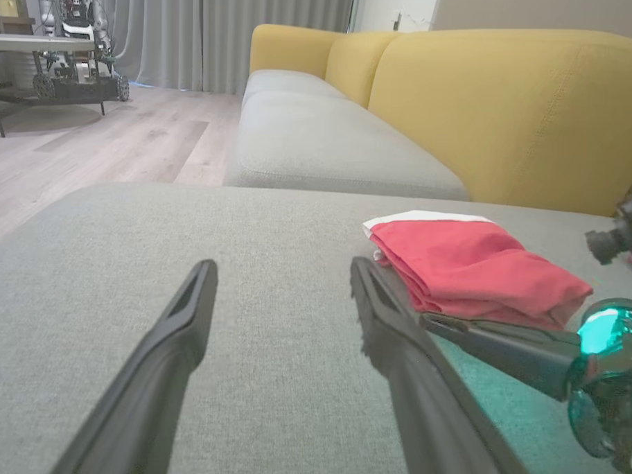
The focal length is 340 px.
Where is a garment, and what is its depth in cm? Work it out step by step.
Position in the image: (473, 277)
Edges: (381, 255), (583, 281)
Apparent size = sqrt((583 - 381)^2 + (281 - 255)^2) = 204 px
True size: about 16.7 cm
Depth = focal length * true size / apparent size = 340 * 16.7 / 204 = 27.8 cm
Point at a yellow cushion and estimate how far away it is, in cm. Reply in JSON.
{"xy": [535, 107], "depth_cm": 66.0}
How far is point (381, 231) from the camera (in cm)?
33.7
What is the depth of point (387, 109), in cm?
139.5
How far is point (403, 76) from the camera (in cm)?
127.1
